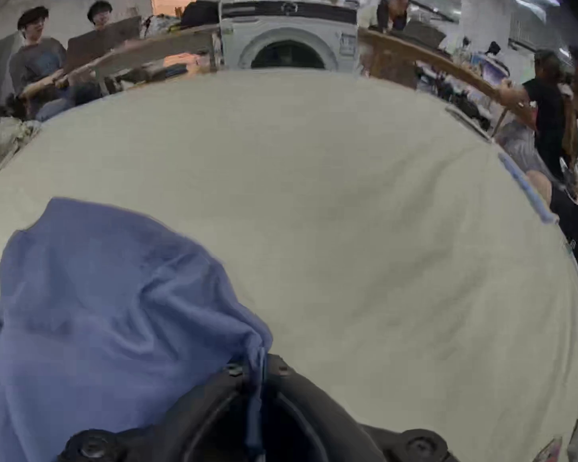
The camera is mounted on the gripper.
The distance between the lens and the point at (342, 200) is 20 cm.
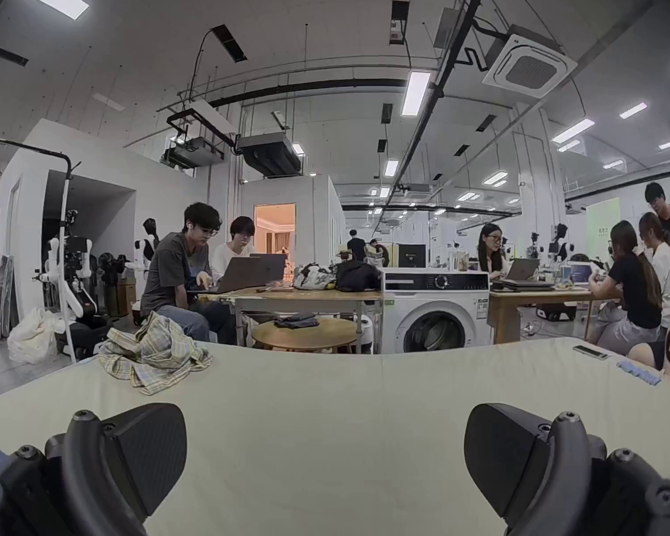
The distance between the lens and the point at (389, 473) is 29 cm.
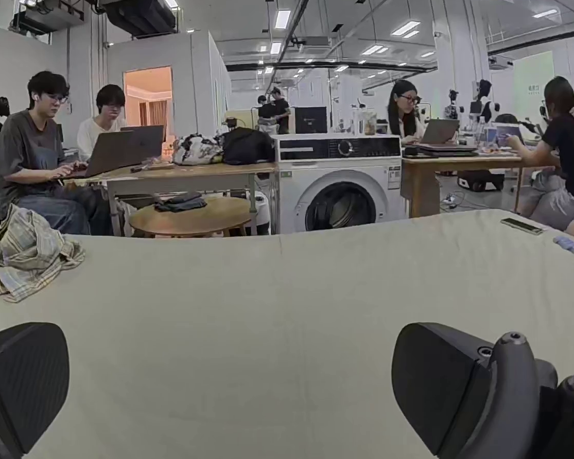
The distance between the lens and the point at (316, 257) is 75 cm.
